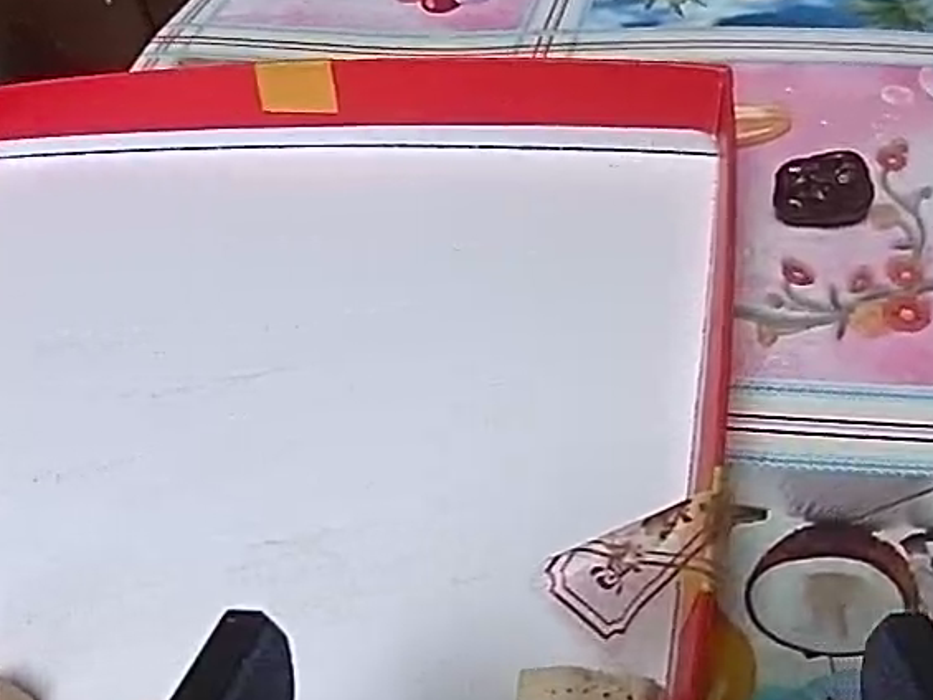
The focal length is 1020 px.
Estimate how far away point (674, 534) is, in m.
0.167
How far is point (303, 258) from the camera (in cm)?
26.0
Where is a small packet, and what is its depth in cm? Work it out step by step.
Pixel: (636, 563)
Edge pixels: (563, 606), (713, 541)
Span in pixels = sqrt((713 - 563)**2 + (606 - 541)**2) = 163 px
Physical span ~ 2.8 cm
Depth = focal length * physical span / span in pixels = 1020 * 2.8 / 163 = 17.5 cm
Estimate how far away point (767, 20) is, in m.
0.324
